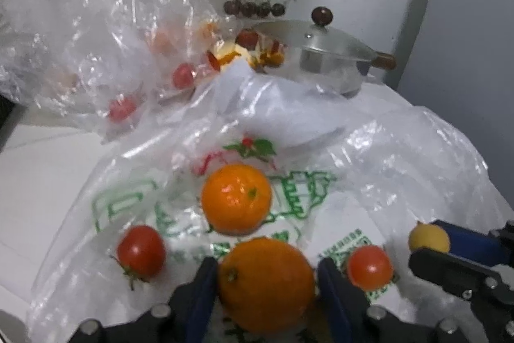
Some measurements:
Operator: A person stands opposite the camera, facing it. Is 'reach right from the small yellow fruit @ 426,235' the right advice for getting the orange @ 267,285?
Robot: yes
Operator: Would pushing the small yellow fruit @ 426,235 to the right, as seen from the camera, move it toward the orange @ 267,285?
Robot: no
